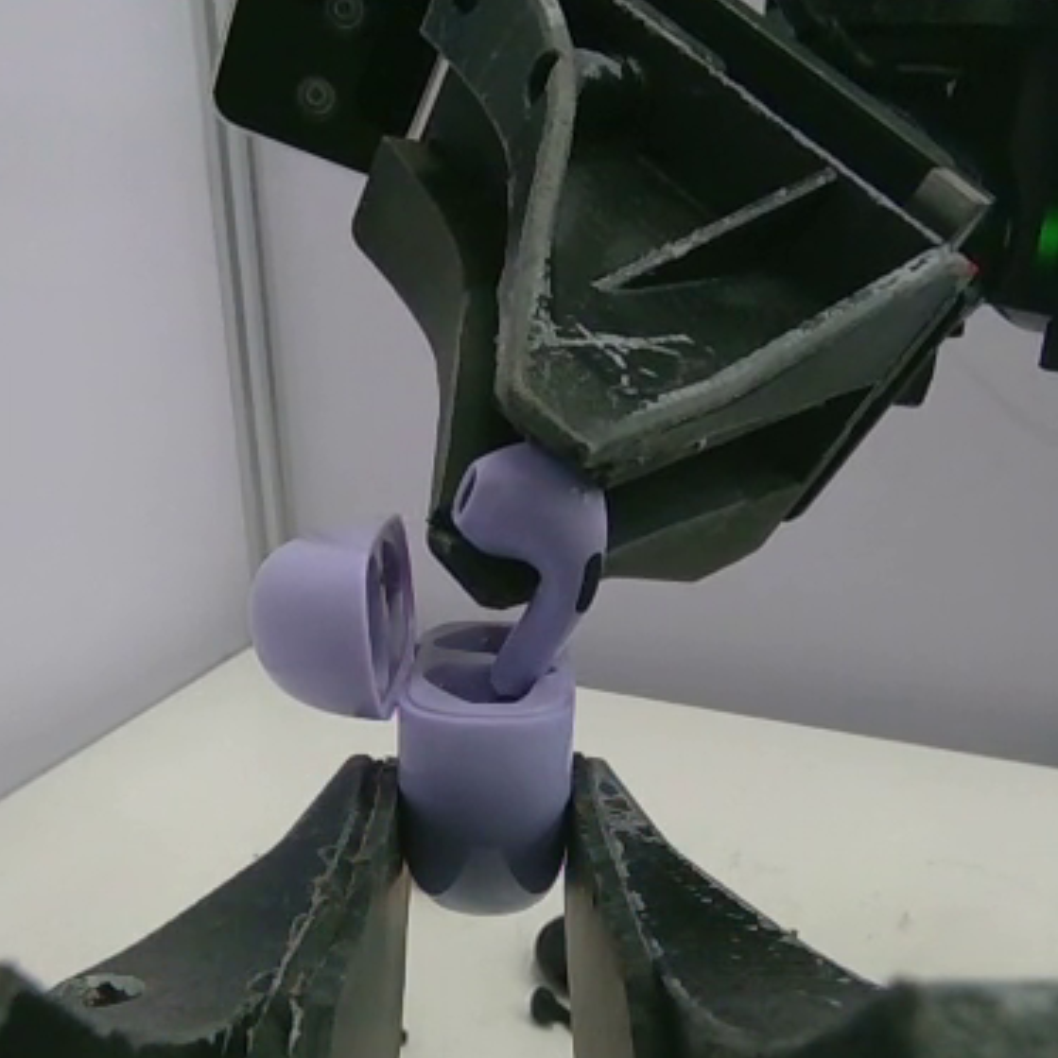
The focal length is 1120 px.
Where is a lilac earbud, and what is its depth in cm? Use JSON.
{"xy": [526, 509], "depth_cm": 11.8}
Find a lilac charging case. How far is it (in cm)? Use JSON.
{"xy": [480, 758], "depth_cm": 12.2}
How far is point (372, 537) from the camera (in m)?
0.13
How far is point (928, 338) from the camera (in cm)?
17.1
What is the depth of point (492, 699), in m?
0.13
